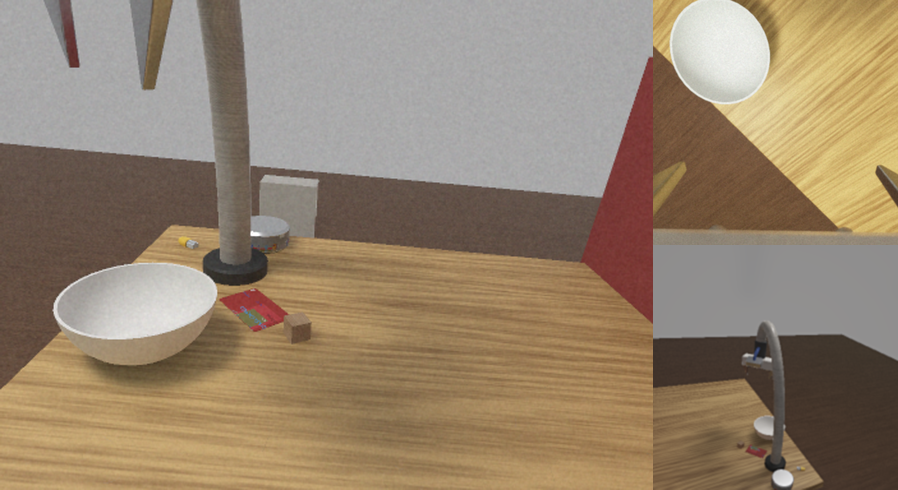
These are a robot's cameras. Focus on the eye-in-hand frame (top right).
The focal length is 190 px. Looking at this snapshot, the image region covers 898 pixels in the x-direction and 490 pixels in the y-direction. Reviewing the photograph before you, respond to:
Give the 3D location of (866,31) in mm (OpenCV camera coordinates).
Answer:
(153, -152, 318)

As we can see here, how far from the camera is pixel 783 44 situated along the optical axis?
333mm

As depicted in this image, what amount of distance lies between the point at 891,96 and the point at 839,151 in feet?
0.479

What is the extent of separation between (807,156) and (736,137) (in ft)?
3.674

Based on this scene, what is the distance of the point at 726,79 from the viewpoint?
35.2 centimetres

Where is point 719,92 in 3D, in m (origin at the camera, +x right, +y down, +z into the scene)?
(-0.097, -0.053, 0.338)

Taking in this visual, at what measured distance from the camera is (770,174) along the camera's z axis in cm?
157.4

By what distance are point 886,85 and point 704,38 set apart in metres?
0.332

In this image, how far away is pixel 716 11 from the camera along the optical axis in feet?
0.964

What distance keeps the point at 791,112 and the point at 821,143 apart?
0.306 ft

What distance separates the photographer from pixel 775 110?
0.377m

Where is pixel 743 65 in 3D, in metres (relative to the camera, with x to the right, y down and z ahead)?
(-0.057, -0.102, 0.346)

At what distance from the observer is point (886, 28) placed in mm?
315

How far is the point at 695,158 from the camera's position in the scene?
1558 mm

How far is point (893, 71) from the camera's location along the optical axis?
338mm

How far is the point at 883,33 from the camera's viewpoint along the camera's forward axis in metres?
0.317

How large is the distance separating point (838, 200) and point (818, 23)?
0.384 meters
